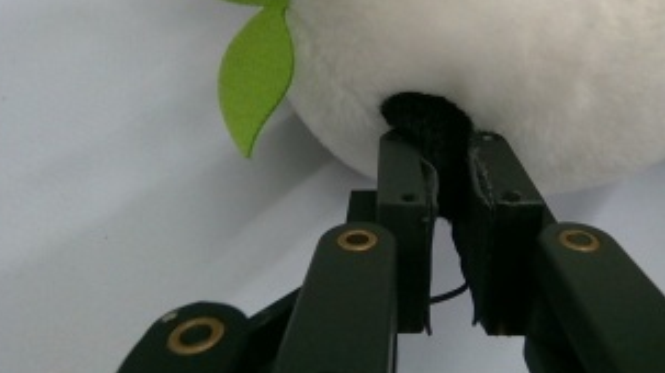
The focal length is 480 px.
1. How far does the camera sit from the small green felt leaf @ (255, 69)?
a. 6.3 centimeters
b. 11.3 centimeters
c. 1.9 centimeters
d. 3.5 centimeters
b
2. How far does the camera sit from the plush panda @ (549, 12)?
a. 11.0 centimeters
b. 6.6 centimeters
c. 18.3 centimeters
a
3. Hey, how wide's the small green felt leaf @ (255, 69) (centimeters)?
1.6 centimeters
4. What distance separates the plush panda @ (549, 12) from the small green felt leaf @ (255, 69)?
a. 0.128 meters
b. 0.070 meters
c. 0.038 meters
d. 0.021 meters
b
